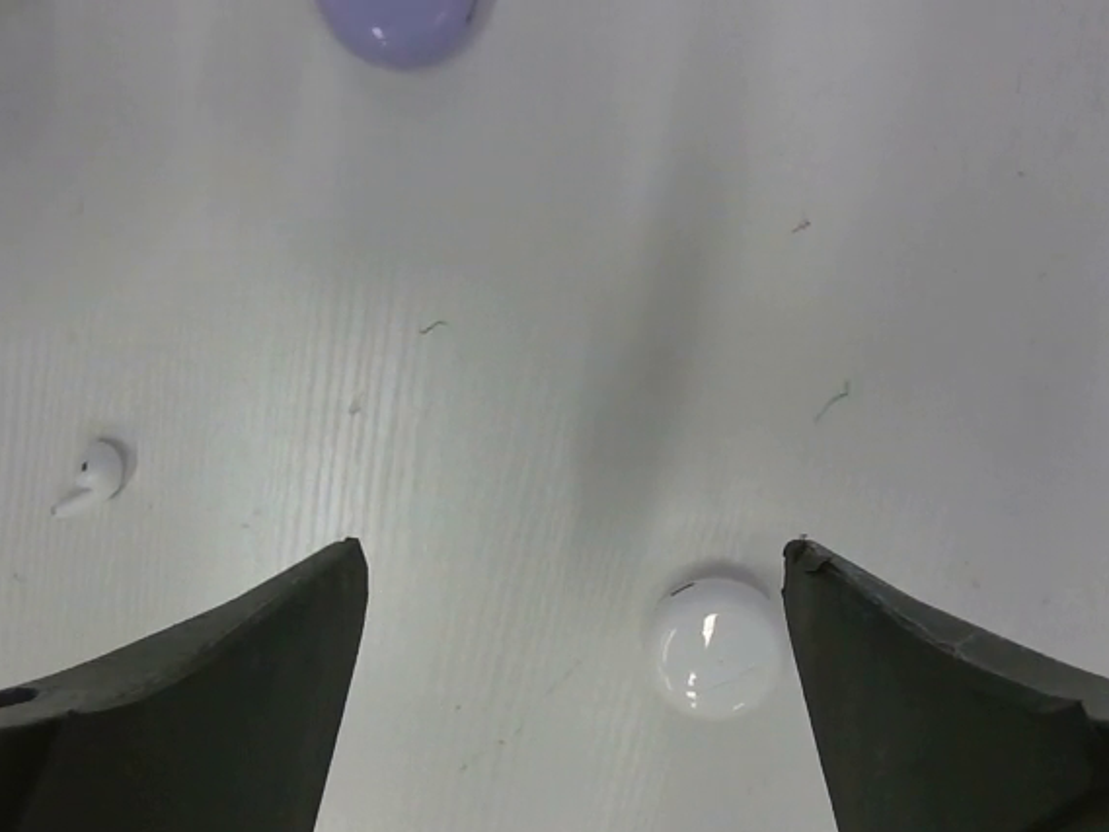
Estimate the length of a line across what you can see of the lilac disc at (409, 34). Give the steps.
Actual size ≈ 3.9 cm
Endpoints: (336, 34), (468, 34)
Size in pixels = 468 − 336 = 132 px
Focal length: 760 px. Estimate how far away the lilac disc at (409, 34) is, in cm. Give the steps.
Depth = focal length × actual size / size in pixels = 760 × 3.9 / 132 = 22.5 cm
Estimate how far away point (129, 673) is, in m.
0.08
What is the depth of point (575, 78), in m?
0.24
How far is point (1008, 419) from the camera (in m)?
0.26
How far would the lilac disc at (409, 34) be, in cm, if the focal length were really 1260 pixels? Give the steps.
Depth = focal length × actual size / size in pixels = 1260 × 3.9 / 132 = 37.2 cm
